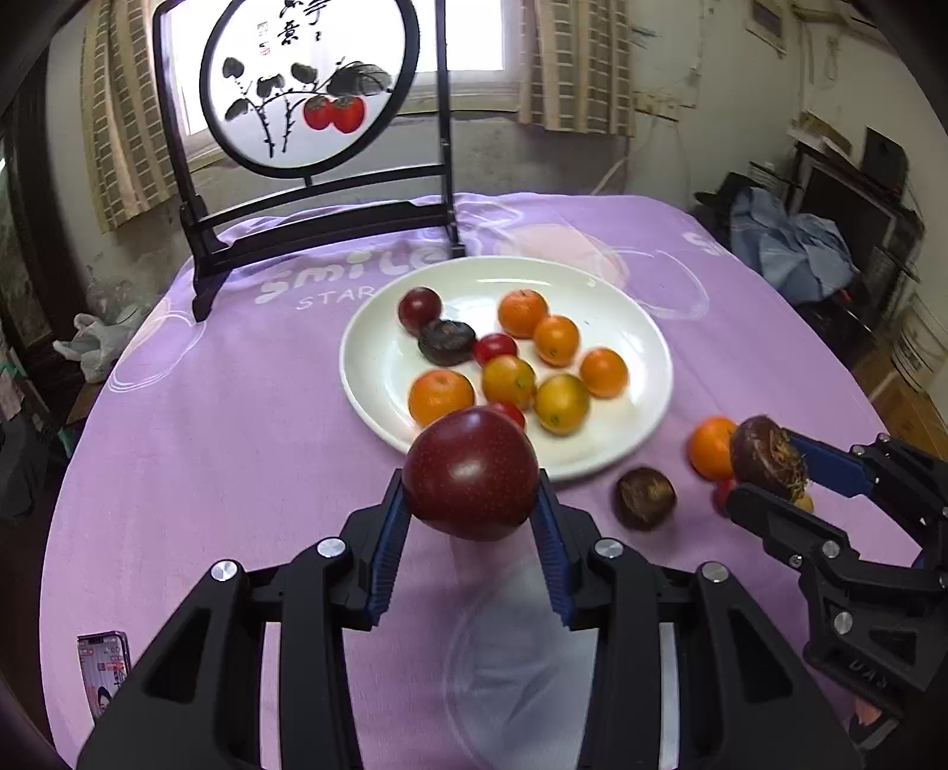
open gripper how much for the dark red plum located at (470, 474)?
4.0 cm

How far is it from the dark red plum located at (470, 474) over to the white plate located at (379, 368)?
20.3 cm

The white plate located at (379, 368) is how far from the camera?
28.3 cm

